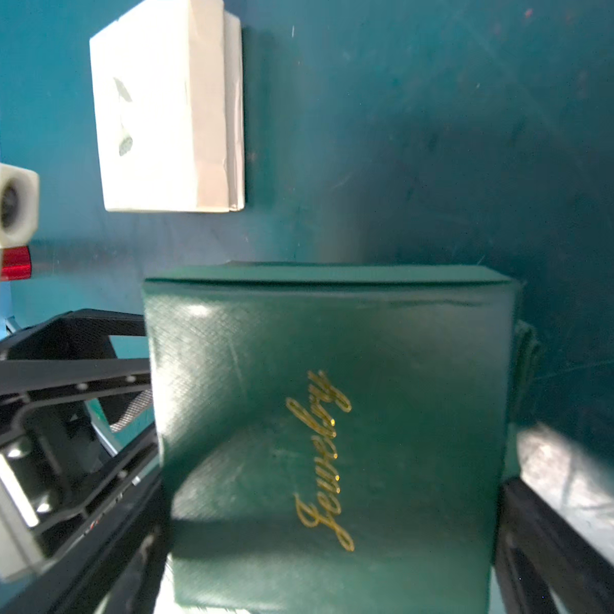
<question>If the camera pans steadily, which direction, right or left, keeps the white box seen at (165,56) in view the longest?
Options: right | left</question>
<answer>left</answer>
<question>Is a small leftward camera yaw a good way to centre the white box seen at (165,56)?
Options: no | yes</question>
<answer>yes</answer>
